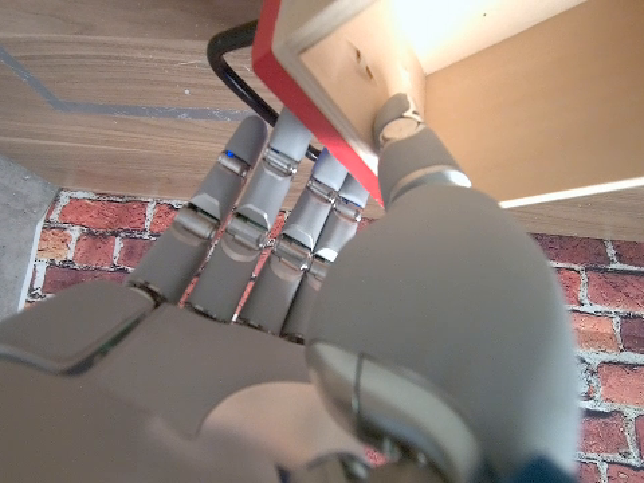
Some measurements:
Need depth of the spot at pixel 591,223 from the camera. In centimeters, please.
Approximately 52.7 cm.
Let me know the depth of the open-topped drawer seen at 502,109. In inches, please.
About 6.4 in from the camera.
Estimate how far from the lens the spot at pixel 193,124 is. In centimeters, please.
The camera is 35.4 cm from the spot at pixel 193,124.
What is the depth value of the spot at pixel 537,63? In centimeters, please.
It's roughly 16.3 cm from the lens.
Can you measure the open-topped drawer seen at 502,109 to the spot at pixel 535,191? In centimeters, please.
Somewhere around 4.4 cm.
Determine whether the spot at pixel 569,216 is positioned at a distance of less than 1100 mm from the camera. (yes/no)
yes
